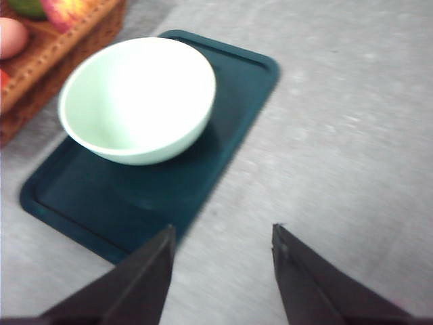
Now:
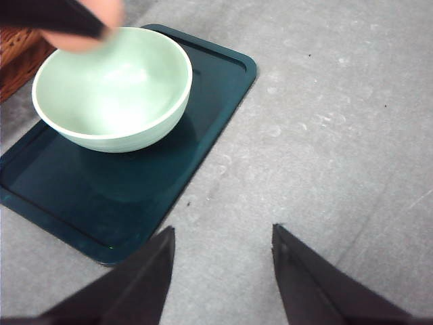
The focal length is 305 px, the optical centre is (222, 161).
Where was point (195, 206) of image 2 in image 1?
[221, 215]
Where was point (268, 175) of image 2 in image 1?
[294, 181]
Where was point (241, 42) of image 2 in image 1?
[262, 42]
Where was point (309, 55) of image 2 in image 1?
[334, 52]
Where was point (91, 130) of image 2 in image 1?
[117, 142]
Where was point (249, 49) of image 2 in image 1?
[271, 49]
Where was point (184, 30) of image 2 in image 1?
[204, 34]
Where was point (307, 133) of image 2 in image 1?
[334, 136]
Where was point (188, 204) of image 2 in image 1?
[215, 214]
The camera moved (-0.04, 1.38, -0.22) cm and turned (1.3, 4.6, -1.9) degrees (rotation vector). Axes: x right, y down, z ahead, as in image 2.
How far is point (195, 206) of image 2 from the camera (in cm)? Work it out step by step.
In image 1: (221, 215)
Lens distortion: small
Without the rotation = (221, 215) rotated by (-1.3, -4.6, 1.9) degrees = (194, 222)
Disparity in y = 222 − 206 = 16 px
Pixels from centre = 222 − 161 = 61 px
Depth = (focal length × move down − pixels from centre × move ahead) ÷ disparity = (305 × 1.38 − 61 × (-0.22)) ÷ 16 = (420.9 − (-13.42)) ÷ 16 = 434.32 ÷ 16 = 27.1 cm
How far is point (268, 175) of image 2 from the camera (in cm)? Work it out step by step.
In image 1: (294, 181)
Lens distortion: small
Without the rotation = (294, 181) rotated by (-1.3, -4.6, 1.9) degrees = (268, 190)
Disparity in y = 190 − 175 = 15 px
Pixels from centre = 190 − 161 = 29 px
Depth = (focal length × move down − pixels from centre × move ahead) ÷ disparity = (305 × 1.38 − 29 × (-0.22)) ÷ 15 = (420.9 − (-6.38)) ÷ 15 = 427.28 ÷ 15 = 28.5 cm
